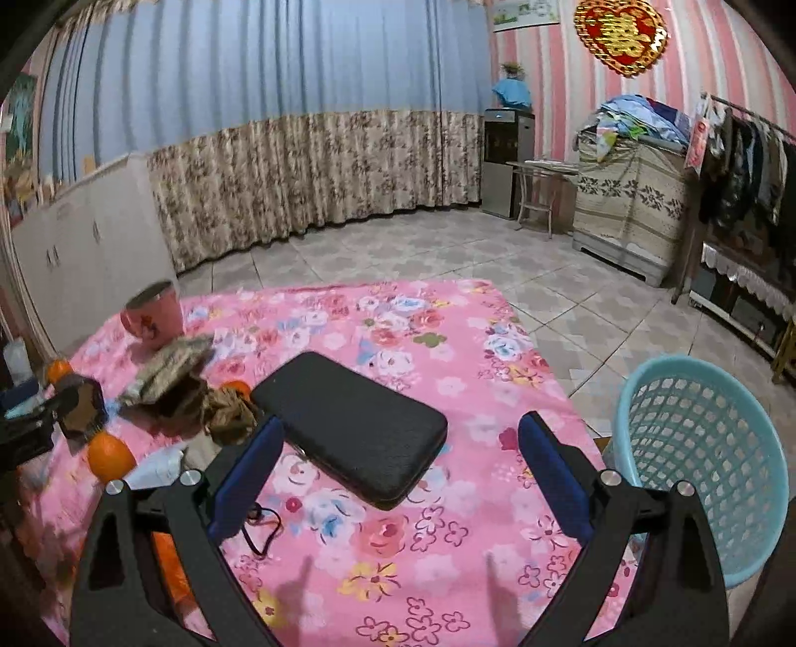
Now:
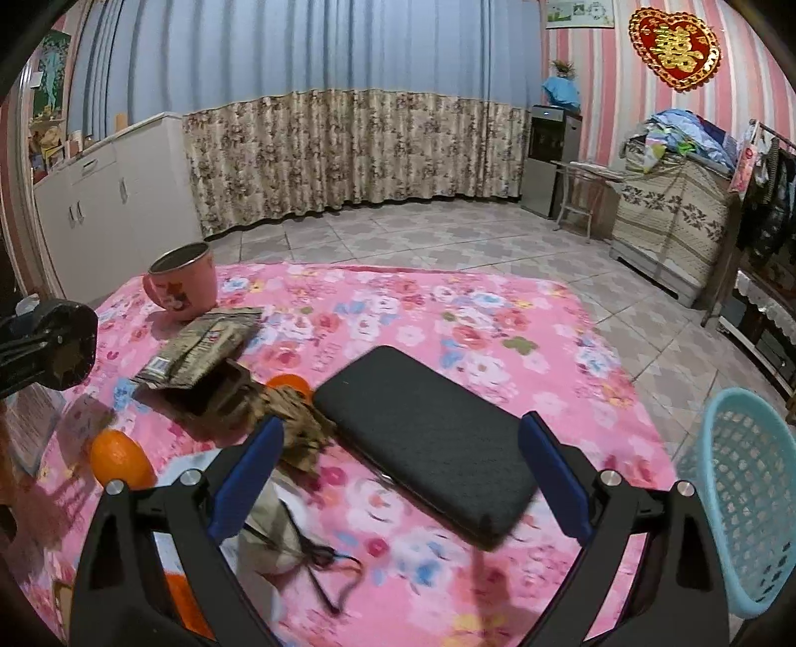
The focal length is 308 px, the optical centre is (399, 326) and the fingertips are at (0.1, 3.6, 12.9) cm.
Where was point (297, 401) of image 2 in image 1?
[235, 397]
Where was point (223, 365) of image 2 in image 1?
[186, 379]
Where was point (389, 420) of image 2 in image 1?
[306, 408]
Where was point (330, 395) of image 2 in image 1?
[263, 392]
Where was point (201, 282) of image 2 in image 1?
[168, 315]
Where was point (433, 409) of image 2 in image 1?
[341, 397]
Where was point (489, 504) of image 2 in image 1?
[381, 469]
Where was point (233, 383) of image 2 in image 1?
[194, 391]
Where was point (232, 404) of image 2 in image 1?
[194, 406]
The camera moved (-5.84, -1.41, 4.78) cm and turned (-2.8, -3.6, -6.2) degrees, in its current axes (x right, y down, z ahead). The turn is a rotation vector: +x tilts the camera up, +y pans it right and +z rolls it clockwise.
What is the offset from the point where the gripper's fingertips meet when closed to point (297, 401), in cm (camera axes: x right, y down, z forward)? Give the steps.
Same point in image 1: (235, 397)
Lens distortion: too large to triangulate
Depth by eye ≈ 17.2 cm
Right of the camera ≈ -6.1 cm
Down from the camera ≈ 4.5 cm
From the fingertips = (right, down, depth) - fingertips = (-6.1, 4.5, 17.2) - (0.1, 3.6, 12.9) = (-6.2, 0.9, 4.3) cm
Between the fingers? no
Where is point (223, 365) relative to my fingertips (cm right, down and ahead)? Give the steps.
Same point in image 1: (186, 379)
Lens distortion: too large to triangulate
Depth by eye ≈ 22.1 cm
Right of the camera ≈ -14.4 cm
Down from the camera ≈ 3.1 cm
From the fingertips = (right, down, depth) - fingertips = (-14.4, 3.1, 22.1) - (0.1, 3.6, 12.9) = (-14.5, -0.5, 9.2) cm
Between the fingers? no
